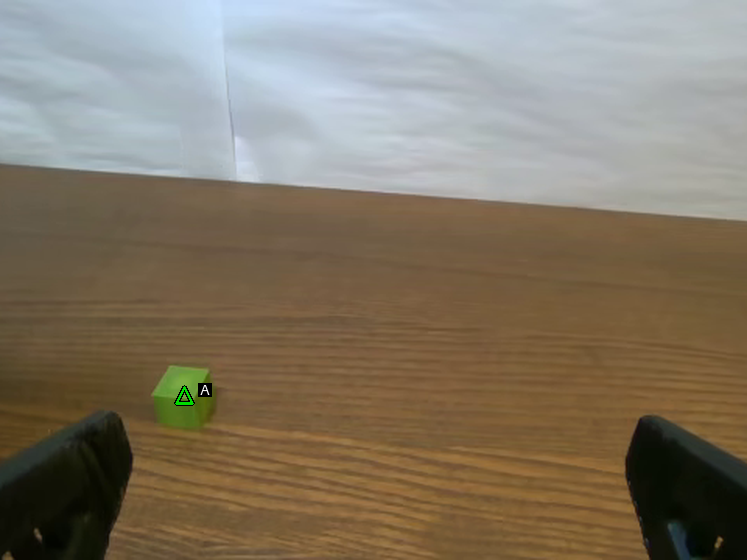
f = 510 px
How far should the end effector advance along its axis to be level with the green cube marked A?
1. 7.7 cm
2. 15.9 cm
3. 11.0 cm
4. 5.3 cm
2. 15.9 cm
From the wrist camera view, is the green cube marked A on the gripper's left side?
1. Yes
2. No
1. Yes
